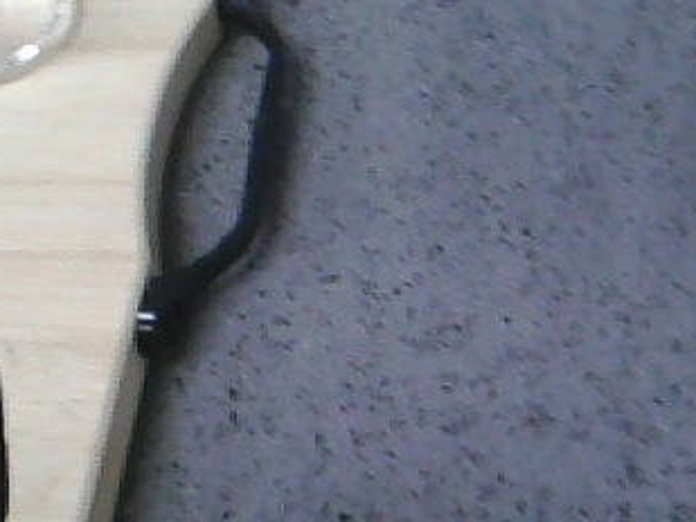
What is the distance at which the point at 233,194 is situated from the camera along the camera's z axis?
264mm

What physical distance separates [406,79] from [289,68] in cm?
3.1

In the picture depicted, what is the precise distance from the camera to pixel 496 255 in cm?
25.0

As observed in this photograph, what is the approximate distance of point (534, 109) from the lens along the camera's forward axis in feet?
0.884

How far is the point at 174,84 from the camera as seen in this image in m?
0.268

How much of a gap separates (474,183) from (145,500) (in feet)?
0.331

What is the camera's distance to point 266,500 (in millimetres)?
227

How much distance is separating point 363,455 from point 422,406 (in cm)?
1.6

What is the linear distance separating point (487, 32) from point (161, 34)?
0.084m

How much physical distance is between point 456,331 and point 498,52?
0.080 meters

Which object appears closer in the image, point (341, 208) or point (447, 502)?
point (447, 502)

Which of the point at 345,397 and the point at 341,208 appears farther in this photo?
the point at 341,208

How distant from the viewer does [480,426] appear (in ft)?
0.755

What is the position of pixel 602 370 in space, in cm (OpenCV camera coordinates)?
(5.3, 2.3, 23.4)

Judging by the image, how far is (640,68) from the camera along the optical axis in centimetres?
27.3

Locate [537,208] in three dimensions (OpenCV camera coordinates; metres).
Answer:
(0.044, -0.012, 0.255)

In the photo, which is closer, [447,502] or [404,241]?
[447,502]

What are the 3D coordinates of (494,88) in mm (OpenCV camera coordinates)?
(37, -43, 274)

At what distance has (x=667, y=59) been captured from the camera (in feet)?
0.896

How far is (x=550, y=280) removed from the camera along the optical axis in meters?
0.245

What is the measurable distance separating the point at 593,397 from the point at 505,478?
0.083 feet
